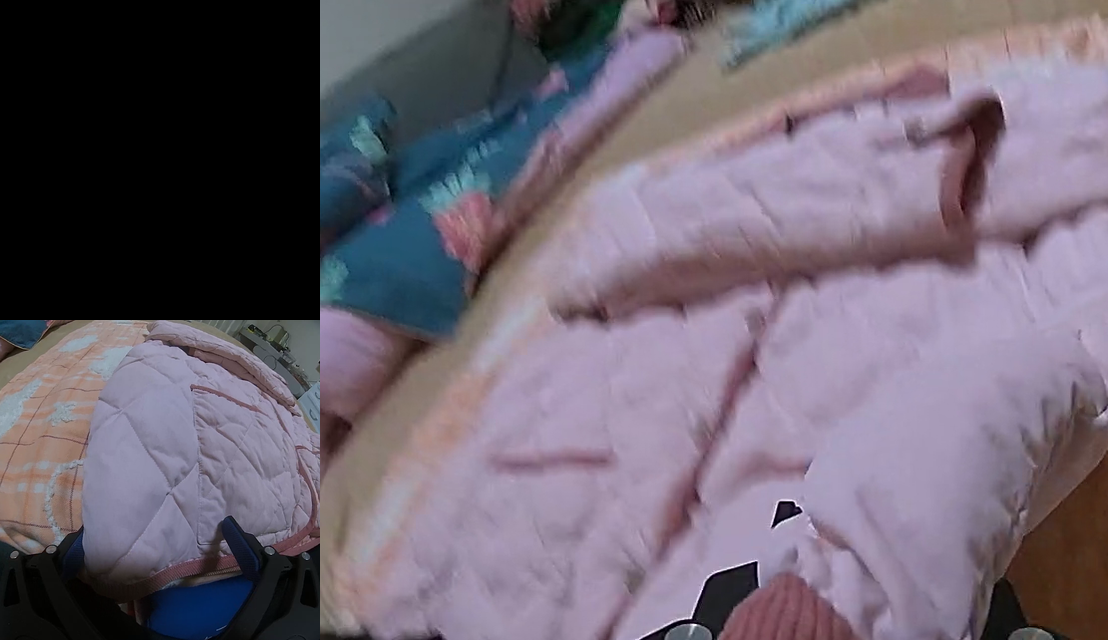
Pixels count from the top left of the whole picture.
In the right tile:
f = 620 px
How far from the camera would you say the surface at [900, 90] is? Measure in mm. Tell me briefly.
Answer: Somewhere near 610mm.
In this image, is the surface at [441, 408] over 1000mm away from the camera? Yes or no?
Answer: no
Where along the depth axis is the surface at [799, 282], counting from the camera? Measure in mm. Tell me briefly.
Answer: 434mm or so.
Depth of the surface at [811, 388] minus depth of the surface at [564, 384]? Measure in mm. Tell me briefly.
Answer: Roughly -160mm.
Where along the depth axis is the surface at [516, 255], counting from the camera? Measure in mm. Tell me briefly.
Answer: Approximately 1026mm.
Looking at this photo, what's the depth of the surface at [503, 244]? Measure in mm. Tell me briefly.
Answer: Its depth is about 1083mm.
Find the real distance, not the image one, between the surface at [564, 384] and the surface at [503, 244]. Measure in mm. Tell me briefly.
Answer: Estimated: 670mm.
